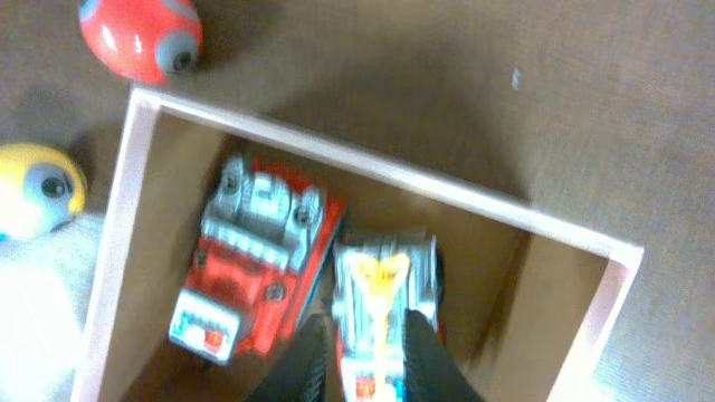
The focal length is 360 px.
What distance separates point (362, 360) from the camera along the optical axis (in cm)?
16.1

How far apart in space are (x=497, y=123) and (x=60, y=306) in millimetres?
342

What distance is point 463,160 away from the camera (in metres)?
0.22

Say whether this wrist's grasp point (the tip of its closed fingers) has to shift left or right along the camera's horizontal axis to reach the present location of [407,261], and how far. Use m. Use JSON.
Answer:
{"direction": "right", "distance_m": 0.024}

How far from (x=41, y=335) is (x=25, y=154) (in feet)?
0.51

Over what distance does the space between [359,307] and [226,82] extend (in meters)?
0.17

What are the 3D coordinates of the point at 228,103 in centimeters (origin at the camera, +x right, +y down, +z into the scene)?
(-8.3, -6.4, 23.9)

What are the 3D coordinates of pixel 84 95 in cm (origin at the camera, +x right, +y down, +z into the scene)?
(-19.0, -7.4, 25.3)

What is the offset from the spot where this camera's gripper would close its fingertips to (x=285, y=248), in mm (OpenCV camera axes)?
(-32, -12, 76)

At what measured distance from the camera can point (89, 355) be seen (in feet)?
0.53

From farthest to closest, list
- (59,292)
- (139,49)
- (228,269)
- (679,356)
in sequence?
(59,292) → (679,356) → (139,49) → (228,269)

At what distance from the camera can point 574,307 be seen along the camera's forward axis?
0.13 meters

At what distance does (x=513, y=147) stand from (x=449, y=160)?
0.124 feet

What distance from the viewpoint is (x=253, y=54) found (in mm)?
233

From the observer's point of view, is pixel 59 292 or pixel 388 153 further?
pixel 59 292

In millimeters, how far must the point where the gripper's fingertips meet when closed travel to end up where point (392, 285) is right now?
66

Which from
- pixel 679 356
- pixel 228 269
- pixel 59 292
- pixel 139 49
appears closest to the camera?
pixel 228 269

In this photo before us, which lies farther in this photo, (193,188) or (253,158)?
(253,158)

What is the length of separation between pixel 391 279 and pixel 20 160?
9.00 inches

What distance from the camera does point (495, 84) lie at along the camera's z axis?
21.4cm

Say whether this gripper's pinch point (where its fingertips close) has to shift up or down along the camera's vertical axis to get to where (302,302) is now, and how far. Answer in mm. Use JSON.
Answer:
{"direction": "down", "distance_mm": 22}

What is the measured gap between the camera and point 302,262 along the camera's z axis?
17.5cm

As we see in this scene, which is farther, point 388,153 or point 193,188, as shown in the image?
point 388,153

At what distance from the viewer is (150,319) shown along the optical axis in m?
0.19

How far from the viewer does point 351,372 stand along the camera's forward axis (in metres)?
0.16

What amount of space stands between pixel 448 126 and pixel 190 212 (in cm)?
15.6

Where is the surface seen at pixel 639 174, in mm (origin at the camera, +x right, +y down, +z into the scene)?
(166, -15, 208)
